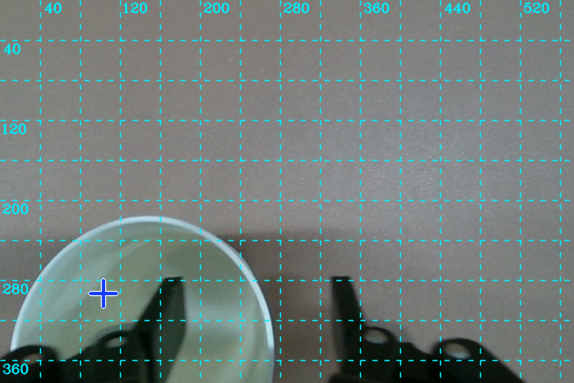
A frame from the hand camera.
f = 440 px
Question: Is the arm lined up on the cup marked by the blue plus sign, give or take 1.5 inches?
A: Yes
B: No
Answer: B

